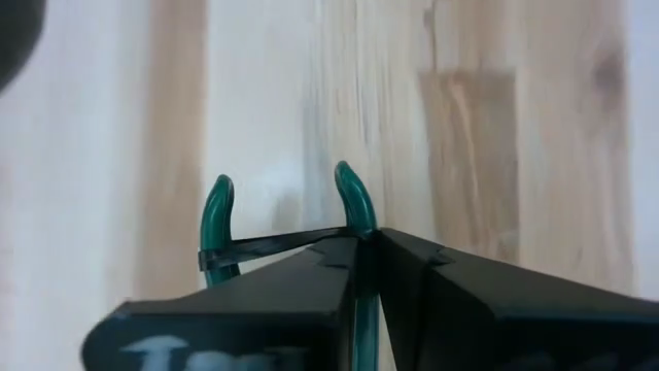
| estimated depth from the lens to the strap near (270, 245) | 101 millimetres |
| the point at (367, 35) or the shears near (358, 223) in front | the shears near (358, 223) |
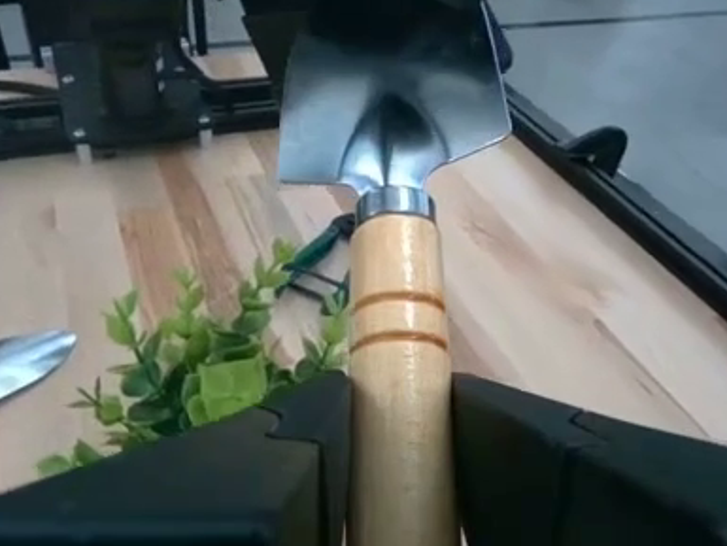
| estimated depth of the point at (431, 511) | 84 millimetres |
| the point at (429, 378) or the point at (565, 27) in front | the point at (429, 378) |
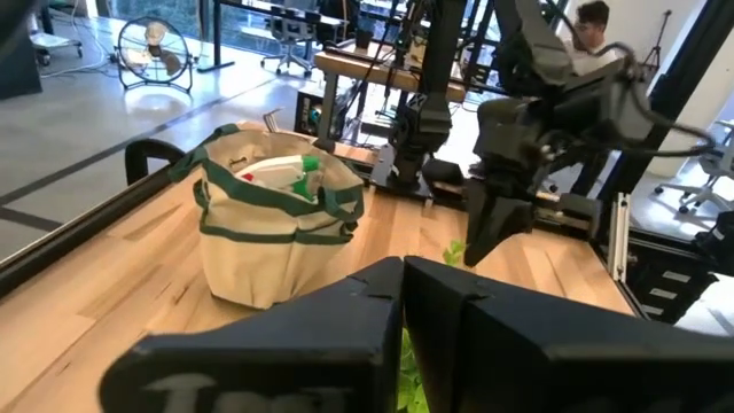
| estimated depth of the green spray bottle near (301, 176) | 359 millimetres |
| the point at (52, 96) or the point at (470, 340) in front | the point at (470, 340) |
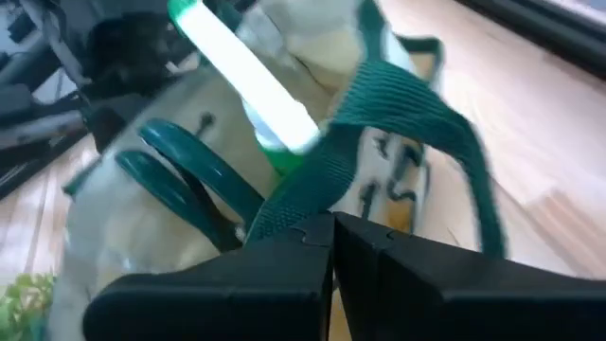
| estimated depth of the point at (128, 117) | 194 millimetres |
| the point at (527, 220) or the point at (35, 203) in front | the point at (527, 220) |
